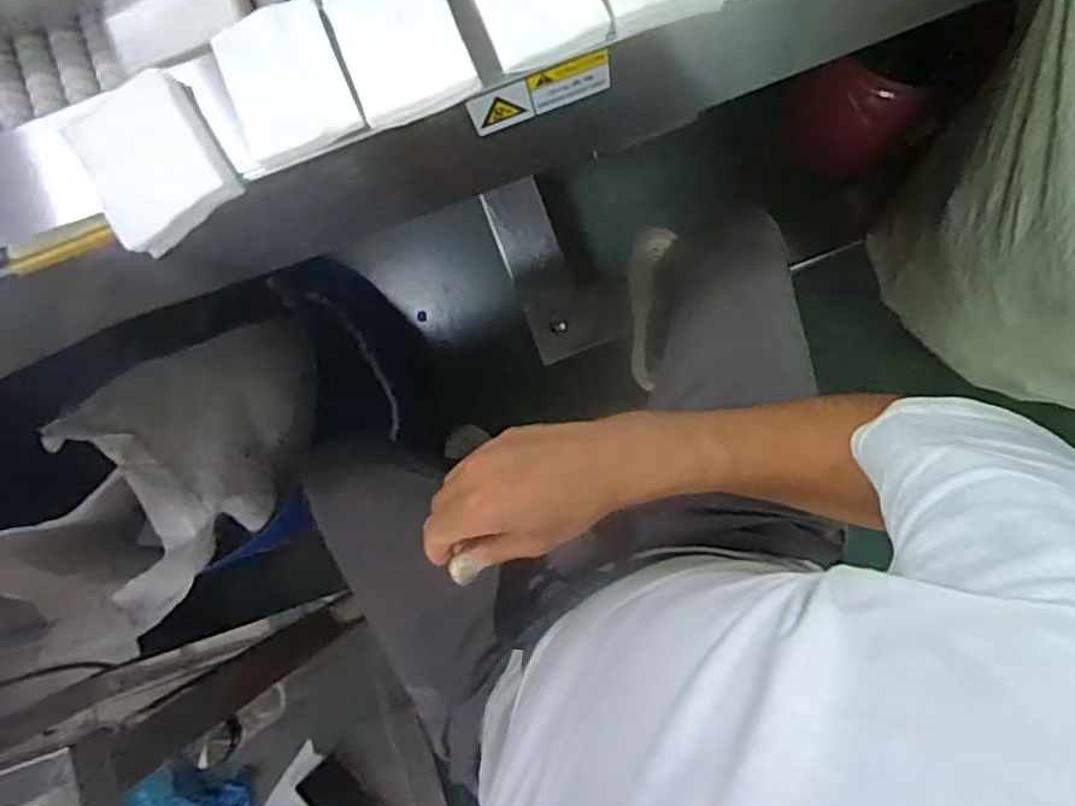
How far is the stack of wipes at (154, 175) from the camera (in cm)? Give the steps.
Edges: (108, 92), (190, 234)
Physical span ≈ 10.4 cm
Apparent span = √((190 − 108)² + (234 − 92)²) = 164 px
Focal length ≈ 680 px
Depth = focal length × physical span ÷ apparent span = 680 × 10.4 ÷ 164 = 43.1 cm
